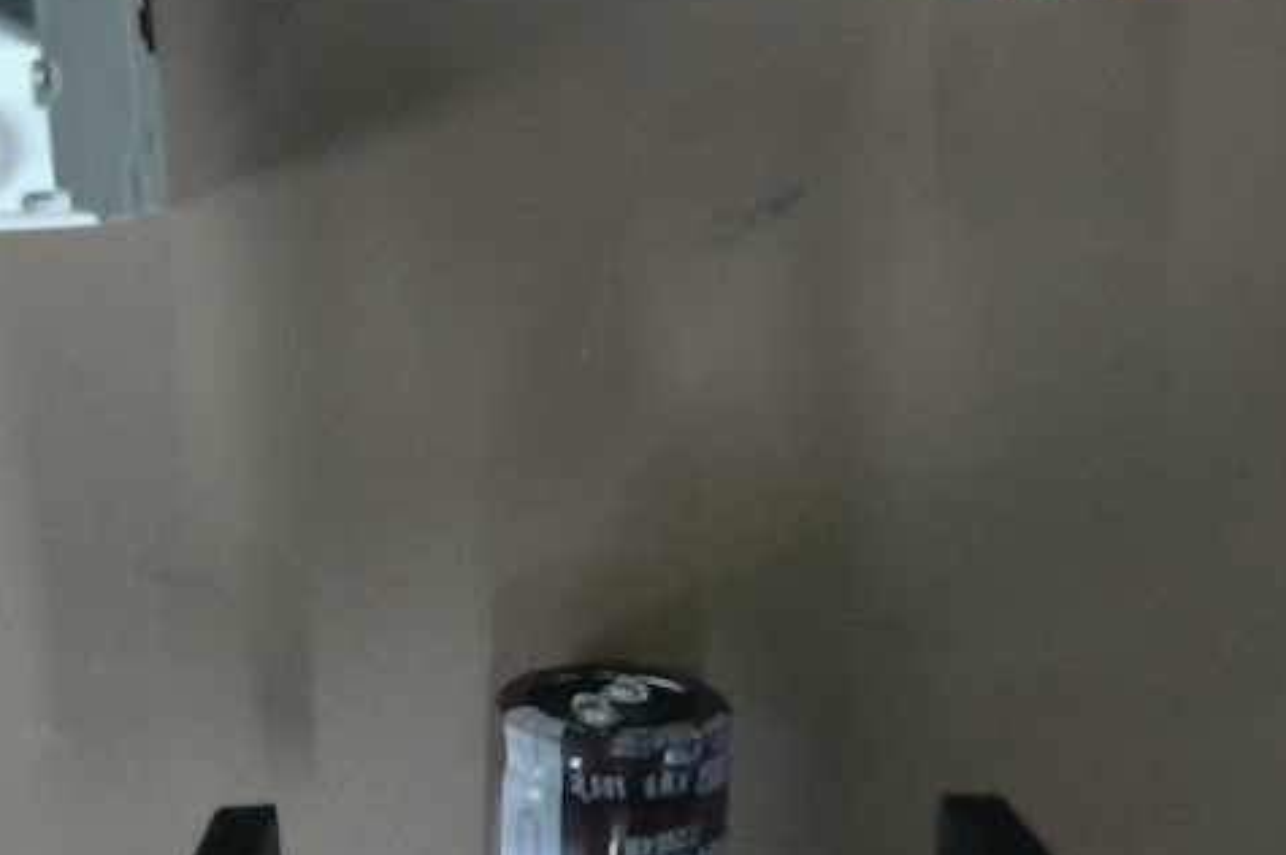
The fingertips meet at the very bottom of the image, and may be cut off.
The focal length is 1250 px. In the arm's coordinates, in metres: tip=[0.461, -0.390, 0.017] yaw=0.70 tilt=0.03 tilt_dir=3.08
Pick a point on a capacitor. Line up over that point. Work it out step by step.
Capacitor: at (613, 750)
Where the gripper would land: (599, 845)
Gap right in the picture ≈ 0.001 m
Gap up in the picture ≈ 0.017 m
Picture right, in the arm's axes = (cos(yaw), sin(yaw)) = (cos(0.70), sin(0.70)) = (0.765, 0.644)
Picture up, in the arm's axes = (-sin(yaw), cos(yaw)) = (-0.644, 0.765)
Move = gap right · picture right + gap up · picture up = 0.001 · (0.765, 0.644) + 0.017 · (-0.644, 0.765) = (-0.010, 0.014) m
Target = tip + move = (0.461, -0.390) + (-0.010, 0.014) = (0.451, -0.376) m
Distance to move = √((-0.010)² + 0.014²) = 0.017 m
Lined up before moving (within 0.02 m)? 0.017 < 0.02, so yes
